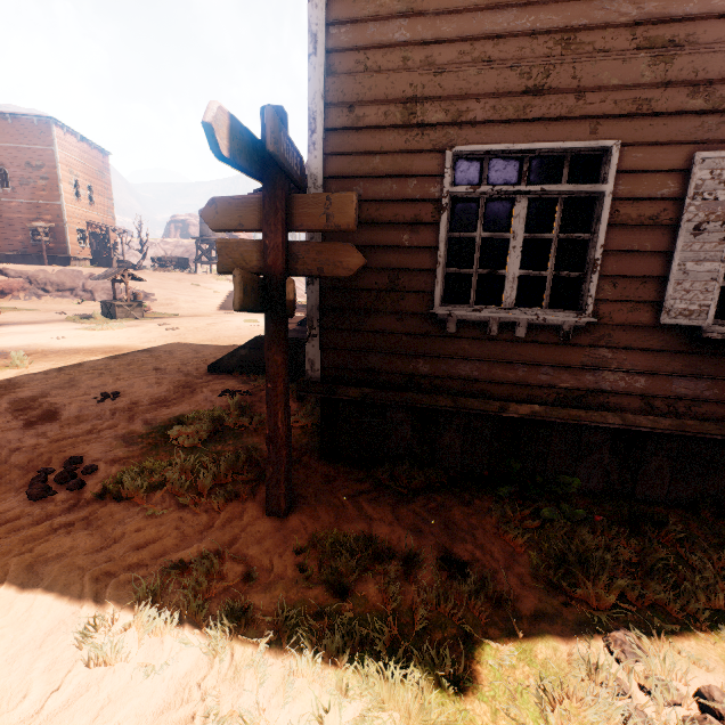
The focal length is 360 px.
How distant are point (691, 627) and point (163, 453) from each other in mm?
4949

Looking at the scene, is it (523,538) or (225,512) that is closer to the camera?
(523,538)

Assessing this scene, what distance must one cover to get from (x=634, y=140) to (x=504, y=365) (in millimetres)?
2136

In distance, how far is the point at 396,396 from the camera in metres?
3.82

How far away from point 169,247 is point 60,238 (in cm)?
2579

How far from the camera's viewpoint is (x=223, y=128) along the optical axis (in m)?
1.96

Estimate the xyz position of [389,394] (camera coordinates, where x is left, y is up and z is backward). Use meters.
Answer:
(-0.28, -0.34, -3.83)

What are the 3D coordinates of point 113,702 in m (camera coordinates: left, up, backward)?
(1.23, -1.68, -1.81)

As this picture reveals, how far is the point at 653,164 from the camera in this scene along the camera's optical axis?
3022mm

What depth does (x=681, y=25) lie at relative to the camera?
2820 mm

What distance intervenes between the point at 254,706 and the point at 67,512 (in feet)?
8.50

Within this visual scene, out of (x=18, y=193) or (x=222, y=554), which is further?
(x=18, y=193)

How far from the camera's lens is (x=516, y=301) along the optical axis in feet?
33.9

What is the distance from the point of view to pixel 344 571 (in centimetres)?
257

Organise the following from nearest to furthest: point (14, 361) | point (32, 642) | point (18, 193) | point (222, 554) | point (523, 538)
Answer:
1. point (32, 642)
2. point (222, 554)
3. point (523, 538)
4. point (14, 361)
5. point (18, 193)

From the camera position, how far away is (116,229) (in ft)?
108

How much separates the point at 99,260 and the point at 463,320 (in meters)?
39.7

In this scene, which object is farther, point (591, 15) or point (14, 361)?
point (14, 361)

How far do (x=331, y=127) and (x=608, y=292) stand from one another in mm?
3005

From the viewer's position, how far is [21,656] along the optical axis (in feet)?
6.65

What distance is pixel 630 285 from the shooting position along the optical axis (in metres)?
3.24

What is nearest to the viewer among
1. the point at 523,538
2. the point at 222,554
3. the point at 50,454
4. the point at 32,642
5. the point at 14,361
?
the point at 32,642

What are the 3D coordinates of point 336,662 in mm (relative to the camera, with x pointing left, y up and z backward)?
(141, -1662, -2025)
